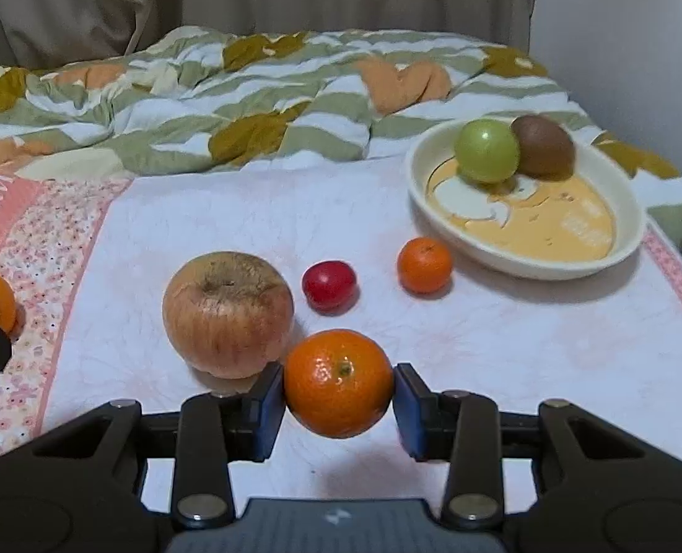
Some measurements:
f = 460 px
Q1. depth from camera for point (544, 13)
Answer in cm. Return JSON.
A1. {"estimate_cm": 111.9}

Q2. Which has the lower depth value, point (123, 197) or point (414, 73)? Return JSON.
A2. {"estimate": "point (123, 197)"}

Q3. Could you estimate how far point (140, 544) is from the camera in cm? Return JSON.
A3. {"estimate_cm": 4.7}

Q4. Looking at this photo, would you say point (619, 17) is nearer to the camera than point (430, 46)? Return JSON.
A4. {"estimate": true}

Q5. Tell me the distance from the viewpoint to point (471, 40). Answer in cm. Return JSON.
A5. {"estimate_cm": 118.1}

